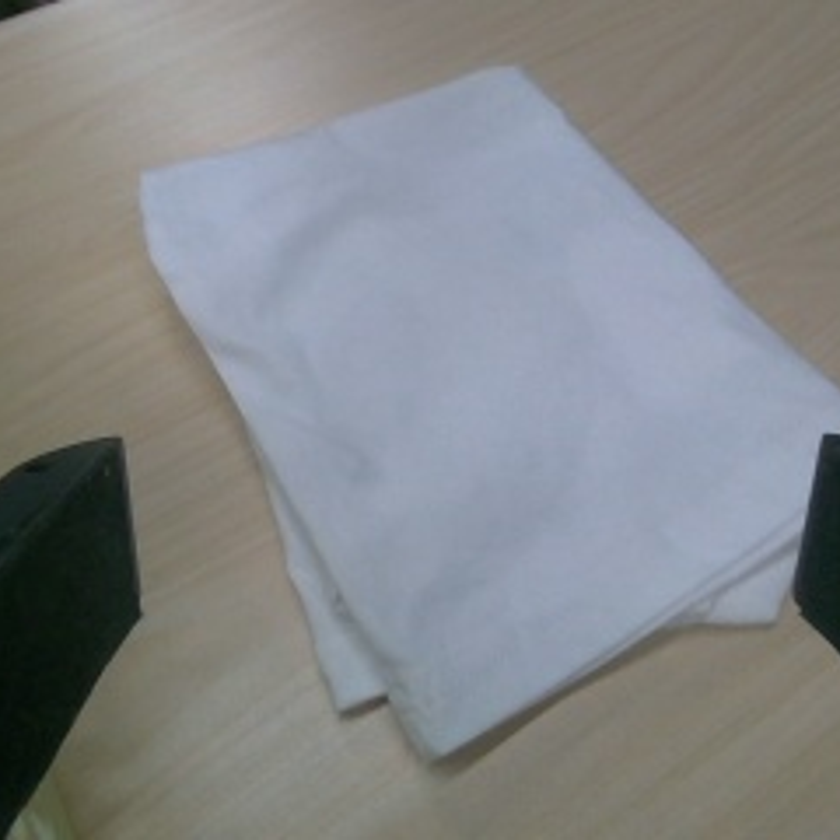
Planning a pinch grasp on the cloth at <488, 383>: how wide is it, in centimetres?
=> The width across the cloth at <488, 383> works out to 16.5 cm.
